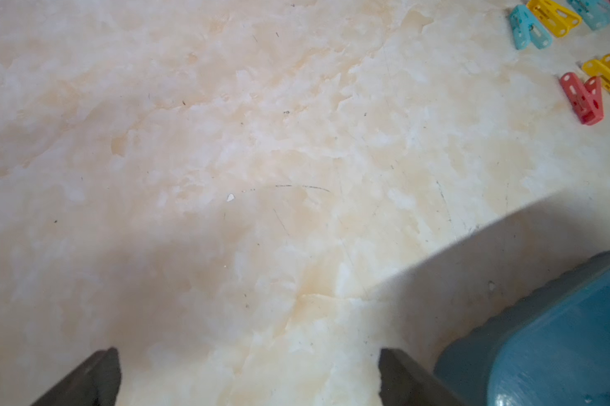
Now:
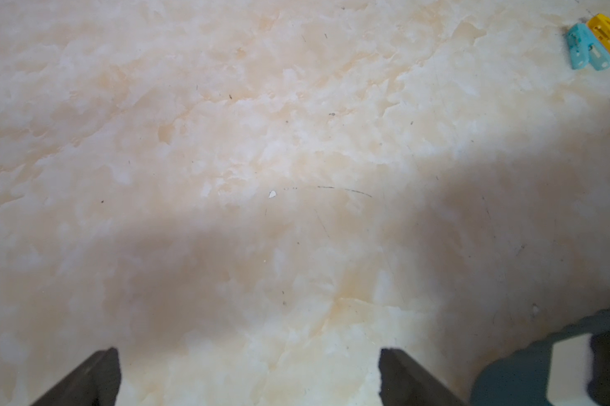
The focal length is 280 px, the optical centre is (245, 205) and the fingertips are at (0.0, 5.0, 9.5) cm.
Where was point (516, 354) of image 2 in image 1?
[474, 332]
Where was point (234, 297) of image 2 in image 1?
[196, 305]
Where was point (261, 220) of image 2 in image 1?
[220, 225]
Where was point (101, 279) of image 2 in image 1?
[58, 301]
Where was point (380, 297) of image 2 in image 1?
[342, 290]
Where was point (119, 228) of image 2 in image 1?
[74, 247]
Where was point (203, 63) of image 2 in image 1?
[154, 71]
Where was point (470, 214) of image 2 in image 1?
[425, 199]
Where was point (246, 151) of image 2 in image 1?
[202, 157]
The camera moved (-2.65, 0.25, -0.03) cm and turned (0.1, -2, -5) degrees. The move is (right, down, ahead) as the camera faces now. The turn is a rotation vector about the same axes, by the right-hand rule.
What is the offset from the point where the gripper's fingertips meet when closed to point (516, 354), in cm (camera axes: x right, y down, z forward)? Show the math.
Match in image 1: (474, 332)
Lens distortion: small
Corrected for the turn = (474, 332) rotated by (-0.1, 2, 5) degrees = (478, 357)
Disparity in x = 478 - 516 = -38 px
Pixels from centre = 478 - 245 = 233 px
Depth = (focal length * move right - pixels from centre * move ahead) / disparity = (280 * (-2.65) - 233 * (-0.03)) / (-38) = (-742 - (-6.99)) / (-38) = -735.01 / (-38) = 19.3 cm
Right of the camera ~ 18.7 cm
Down from the camera ~ 9.7 cm
Offset = (right, down, depth) - fingertips = (18.7, 9.7, 19.3) - (0.0, 5.0, 9.5) = (18.7, 4.7, 9.8) cm
Between the fingers? no
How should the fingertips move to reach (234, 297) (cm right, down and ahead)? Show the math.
Match in image 1: (196, 305)
Lens distortion: small
Corrected for the turn = (196, 305) rotated by (-0.1, 2, 5) degrees = (197, 301)
Disparity in x = 197 - 234 = -37 px
Pixels from centre = 197 - 245 = -48 px
Depth = (focal length * move right - pixels from centre * move ahead) / disparity = (280 * (-2.65) - (-48) * (-0.03)) / (-37) = (-742 - 1.44) / (-37) = -743.44 / (-37) = 20.1 cm
Right of the camera ~ -0.9 cm
Down from the camera ~ 6.2 cm
Offset = (right, down, depth) - fingertips = (-0.9, 6.2, 20.1) - (0.0, 5.0, 9.5) = (-0.9, 1.2, 10.6) cm
Between the fingers? no
